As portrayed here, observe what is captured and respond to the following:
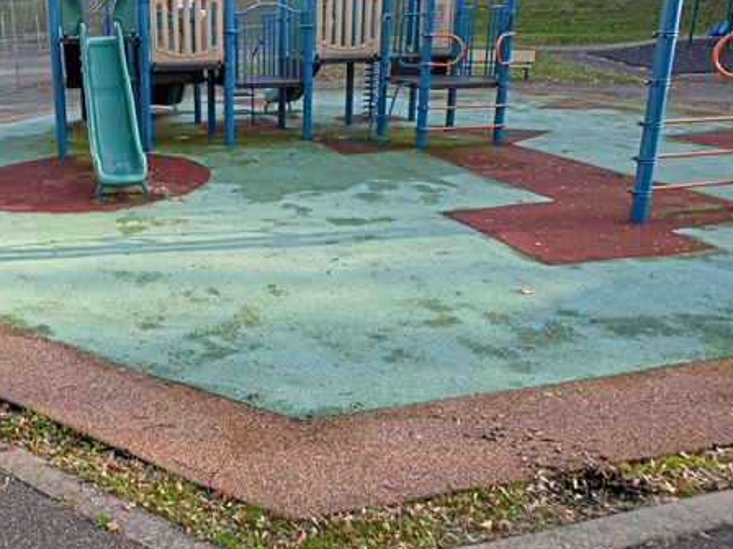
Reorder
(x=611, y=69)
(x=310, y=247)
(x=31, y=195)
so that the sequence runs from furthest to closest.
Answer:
(x=611, y=69) → (x=31, y=195) → (x=310, y=247)

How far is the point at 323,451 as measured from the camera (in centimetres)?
311

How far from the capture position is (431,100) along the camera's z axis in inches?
657

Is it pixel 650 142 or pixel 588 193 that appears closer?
pixel 650 142

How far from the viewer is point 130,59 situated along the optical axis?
9.73 metres

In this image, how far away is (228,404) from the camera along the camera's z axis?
3.48m

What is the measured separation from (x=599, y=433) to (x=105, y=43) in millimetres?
8118

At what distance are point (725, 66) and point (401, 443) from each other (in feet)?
71.4

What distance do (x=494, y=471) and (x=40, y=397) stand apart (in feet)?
7.17

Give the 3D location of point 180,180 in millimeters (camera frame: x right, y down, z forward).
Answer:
(-2121, -1074, 8220)

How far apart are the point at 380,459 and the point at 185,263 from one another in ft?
9.61

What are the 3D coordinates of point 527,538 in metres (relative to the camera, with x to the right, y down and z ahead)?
(0.56, 0.93, 2.62)

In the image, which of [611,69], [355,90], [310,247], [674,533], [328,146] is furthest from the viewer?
[611,69]

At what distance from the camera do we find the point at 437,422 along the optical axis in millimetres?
3362

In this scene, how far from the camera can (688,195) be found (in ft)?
25.8

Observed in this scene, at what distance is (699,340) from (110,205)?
17.7ft

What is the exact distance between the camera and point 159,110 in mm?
14255

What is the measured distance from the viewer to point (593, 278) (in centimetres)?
534

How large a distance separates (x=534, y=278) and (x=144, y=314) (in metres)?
2.72

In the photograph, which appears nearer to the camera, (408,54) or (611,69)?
(408,54)

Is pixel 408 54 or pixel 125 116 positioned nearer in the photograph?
pixel 125 116

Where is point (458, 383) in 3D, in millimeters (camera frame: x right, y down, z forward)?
(466, 552, 3749)

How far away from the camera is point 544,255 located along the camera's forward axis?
582 centimetres
